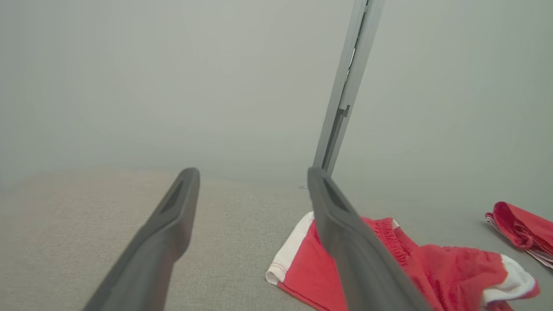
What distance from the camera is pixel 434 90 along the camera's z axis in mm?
783

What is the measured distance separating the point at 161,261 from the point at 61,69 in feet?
2.610

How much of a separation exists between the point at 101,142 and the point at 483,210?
4.025 ft

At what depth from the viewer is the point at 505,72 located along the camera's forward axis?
0.783 metres

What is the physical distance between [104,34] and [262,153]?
499 millimetres

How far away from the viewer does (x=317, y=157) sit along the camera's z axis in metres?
0.819

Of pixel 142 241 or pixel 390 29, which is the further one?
pixel 390 29

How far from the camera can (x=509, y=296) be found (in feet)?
0.689

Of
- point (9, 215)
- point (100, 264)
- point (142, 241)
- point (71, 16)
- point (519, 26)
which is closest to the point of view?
point (142, 241)

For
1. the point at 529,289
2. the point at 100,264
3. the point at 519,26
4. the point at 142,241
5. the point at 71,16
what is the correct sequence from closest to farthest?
the point at 142,241, the point at 529,289, the point at 100,264, the point at 71,16, the point at 519,26

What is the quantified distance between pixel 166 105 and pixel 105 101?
0.510ft

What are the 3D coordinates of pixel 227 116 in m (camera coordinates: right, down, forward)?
(-0.134, -0.104, 0.733)

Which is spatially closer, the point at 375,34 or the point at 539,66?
the point at 375,34

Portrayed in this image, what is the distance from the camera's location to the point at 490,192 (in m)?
0.929

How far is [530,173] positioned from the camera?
92.2 centimetres

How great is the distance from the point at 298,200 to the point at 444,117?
589mm

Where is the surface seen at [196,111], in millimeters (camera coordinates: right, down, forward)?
(-216, -118, 716)

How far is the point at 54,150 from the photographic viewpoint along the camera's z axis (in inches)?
27.71

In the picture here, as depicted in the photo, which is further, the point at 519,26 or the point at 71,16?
the point at 519,26

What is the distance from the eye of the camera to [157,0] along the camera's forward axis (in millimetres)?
612

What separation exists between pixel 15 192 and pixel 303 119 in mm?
630

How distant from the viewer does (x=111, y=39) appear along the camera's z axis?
62.5 cm

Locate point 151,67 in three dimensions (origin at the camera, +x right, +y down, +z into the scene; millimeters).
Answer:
(-314, -221, 662)
